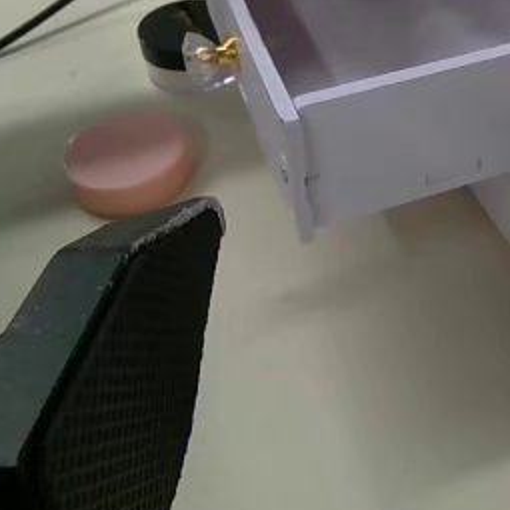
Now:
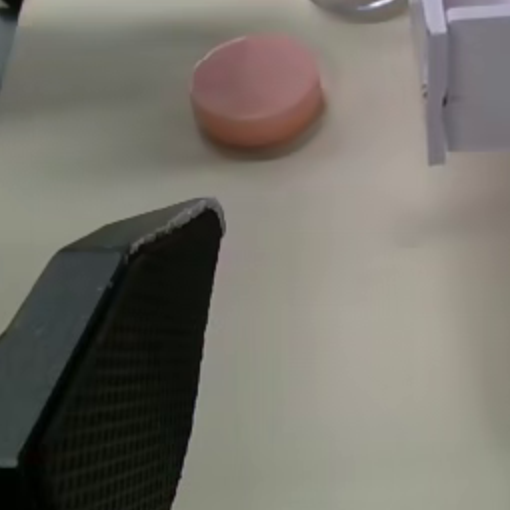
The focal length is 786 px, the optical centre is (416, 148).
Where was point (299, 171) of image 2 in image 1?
hidden
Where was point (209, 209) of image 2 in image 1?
on the gripper
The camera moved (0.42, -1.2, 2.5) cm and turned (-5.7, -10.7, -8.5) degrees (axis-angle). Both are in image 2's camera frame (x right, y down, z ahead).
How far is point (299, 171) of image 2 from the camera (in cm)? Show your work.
Match in image 1: hidden, so can't triangulate
Estimated depth ≈ 30.6 cm
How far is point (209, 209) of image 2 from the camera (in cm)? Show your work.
Match in image 1: it moves with the camera, so can't triangulate
Estimated depth ≈ 9.4 cm
